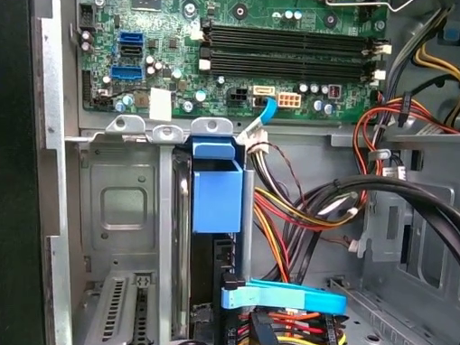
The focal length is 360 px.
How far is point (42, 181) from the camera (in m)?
0.127
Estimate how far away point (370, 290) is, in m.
0.324
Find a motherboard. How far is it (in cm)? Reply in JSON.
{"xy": [225, 40], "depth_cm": 27.3}
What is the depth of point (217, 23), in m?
0.276
